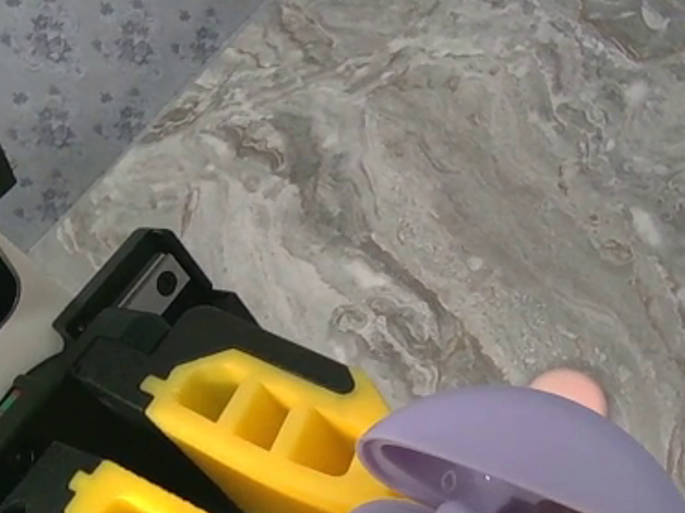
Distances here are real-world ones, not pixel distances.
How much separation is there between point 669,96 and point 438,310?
8.85 inches

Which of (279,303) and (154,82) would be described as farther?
(154,82)

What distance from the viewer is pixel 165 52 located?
29.85 inches

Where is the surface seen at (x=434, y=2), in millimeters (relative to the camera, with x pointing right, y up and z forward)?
(81, 222, 648)

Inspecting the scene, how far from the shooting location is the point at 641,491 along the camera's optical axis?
86 millimetres

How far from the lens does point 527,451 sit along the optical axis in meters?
0.089

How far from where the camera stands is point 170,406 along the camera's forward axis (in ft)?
0.429

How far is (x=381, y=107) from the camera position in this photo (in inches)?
24.08

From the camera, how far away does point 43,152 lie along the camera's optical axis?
2.355 feet

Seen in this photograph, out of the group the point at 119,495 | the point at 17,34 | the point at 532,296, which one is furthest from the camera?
the point at 17,34

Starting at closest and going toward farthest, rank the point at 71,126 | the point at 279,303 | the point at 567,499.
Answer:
the point at 567,499
the point at 279,303
the point at 71,126

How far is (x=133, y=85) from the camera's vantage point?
2.466 ft

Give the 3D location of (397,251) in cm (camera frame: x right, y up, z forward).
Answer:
(4.1, 0.3, 53.9)

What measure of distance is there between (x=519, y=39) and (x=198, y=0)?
1.132 ft

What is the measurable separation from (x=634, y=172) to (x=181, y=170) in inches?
15.12

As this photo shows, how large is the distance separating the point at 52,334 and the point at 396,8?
0.568 meters

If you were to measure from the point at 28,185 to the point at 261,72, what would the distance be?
26.0 centimetres

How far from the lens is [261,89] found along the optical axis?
2.220 feet

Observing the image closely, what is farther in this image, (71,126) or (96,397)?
(71,126)

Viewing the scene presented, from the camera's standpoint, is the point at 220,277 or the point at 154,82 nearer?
the point at 220,277

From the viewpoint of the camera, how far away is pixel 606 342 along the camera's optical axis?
17.78 inches

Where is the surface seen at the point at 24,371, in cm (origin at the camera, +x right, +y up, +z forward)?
(-6.8, -2.5, 15.3)

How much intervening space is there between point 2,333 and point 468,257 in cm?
40.3
